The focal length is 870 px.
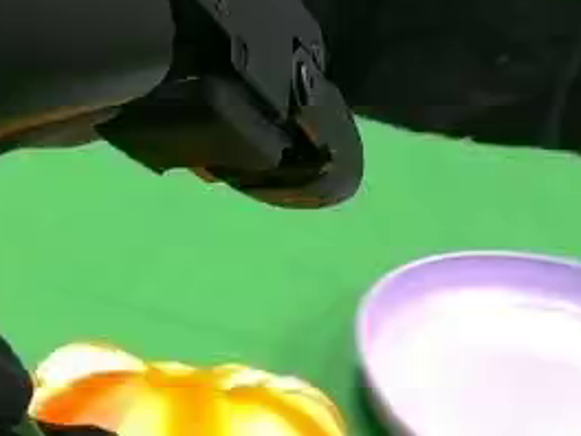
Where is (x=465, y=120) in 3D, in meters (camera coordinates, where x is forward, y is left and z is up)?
(1.042, -0.197, 0.110)

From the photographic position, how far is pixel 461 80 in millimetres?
1022

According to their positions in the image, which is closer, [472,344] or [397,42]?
[472,344]

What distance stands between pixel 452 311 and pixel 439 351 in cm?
2.8

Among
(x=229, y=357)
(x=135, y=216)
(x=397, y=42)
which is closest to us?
(x=229, y=357)

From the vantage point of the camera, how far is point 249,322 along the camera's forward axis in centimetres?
37.0

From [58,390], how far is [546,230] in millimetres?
354

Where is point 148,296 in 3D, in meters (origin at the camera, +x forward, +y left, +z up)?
(0.373, 0.062, -0.034)

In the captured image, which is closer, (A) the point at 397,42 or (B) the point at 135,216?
(B) the point at 135,216

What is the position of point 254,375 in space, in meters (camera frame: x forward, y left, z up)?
(0.270, 0.011, -0.050)

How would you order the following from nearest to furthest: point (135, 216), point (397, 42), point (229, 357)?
1. point (229, 357)
2. point (135, 216)
3. point (397, 42)

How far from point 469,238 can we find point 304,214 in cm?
9.1

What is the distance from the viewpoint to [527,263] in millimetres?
418

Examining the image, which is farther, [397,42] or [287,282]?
[397,42]

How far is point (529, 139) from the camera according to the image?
1035 millimetres

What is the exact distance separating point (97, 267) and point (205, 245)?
0.059m

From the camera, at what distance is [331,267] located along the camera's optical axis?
16.87 inches

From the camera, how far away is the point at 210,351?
0.346 metres

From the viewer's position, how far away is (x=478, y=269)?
1.347ft

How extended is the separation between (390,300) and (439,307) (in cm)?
3.3

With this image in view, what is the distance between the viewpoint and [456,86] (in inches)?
40.44

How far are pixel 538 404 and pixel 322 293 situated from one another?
0.106 meters

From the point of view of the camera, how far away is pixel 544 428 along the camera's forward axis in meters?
0.344
